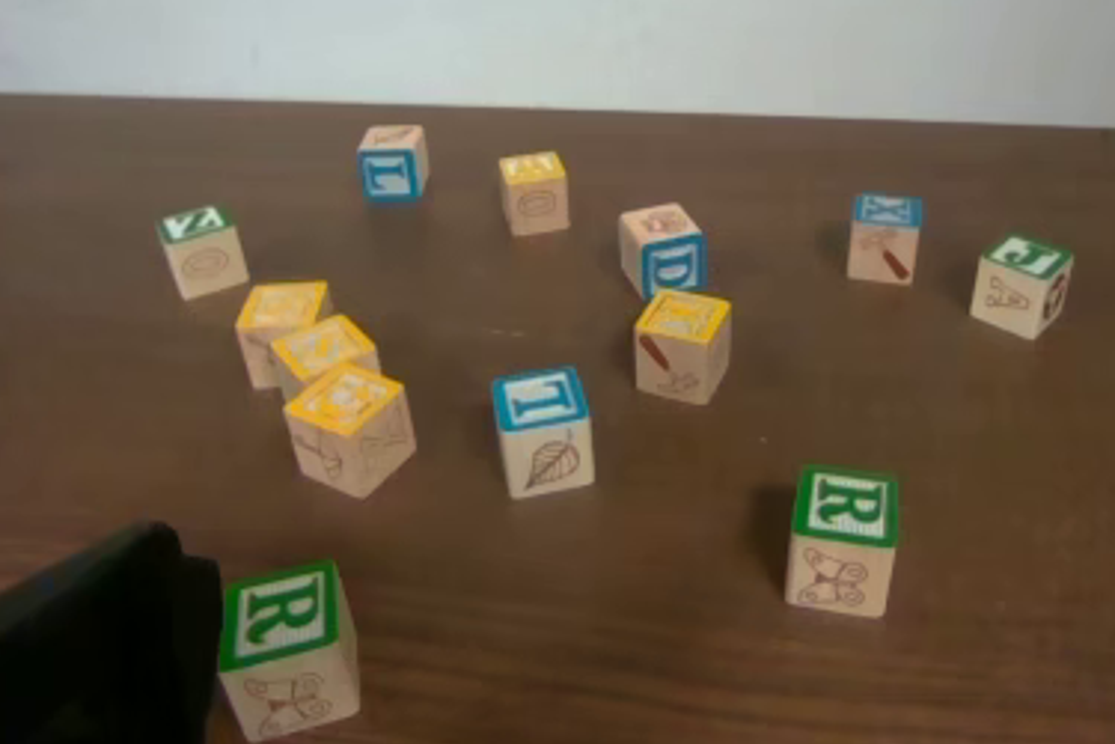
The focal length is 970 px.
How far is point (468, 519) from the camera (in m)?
0.328
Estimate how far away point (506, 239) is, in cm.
49.2
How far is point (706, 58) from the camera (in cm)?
61.0
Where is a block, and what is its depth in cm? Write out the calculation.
Position in the image: (839, 563)
Endpoints: (833, 612), (853, 470)
Apparent span = √((853 - 833)² + (612 - 470)²) = 143 px
True span ≈ 4.2 cm
Depth = focal length · true span / apparent span = 970 · 4.2 / 143 = 28.5 cm
